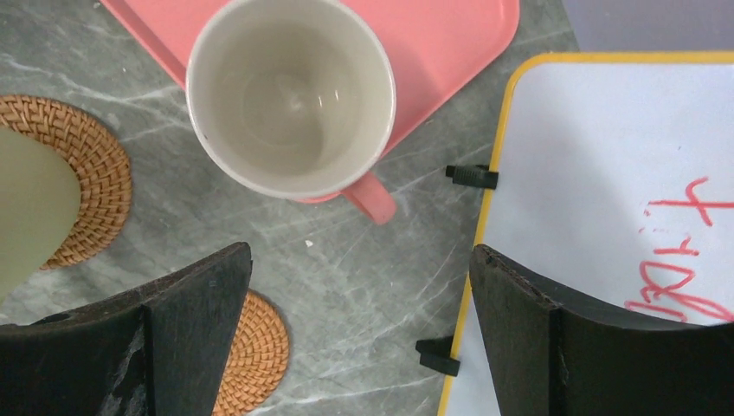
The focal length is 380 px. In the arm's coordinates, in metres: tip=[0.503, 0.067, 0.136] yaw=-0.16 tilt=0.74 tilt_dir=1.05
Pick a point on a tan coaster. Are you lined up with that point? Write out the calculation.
Tan coaster: at (39, 117)
Spot straight below the gripper: (314, 203)
Error right in the picture ≈ -0.150 m
Error up in the picture ≈ 0.056 m
Picture right, in the arm's axes = (cos(yaw), sin(yaw)) = (cos(-0.16), sin(-0.16)) = (0.987, -0.159)
Picture up, in the arm's axes = (-sin(yaw), cos(yaw)) = (0.159, 0.987)
Move = error right × picture right + error up × picture up = -0.150 × (0.987, -0.159) + 0.056 × (0.159, 0.987) = (-0.139, 0.079) m
Goal = tip + move = (0.503, 0.067) + (-0.139, 0.079) = (0.364, 0.146) m
Distance to move = √((-0.139)² + 0.079²) = 0.160 m
Lined up (within 0.02 m)? 0.160 ≥ 0.02, so no
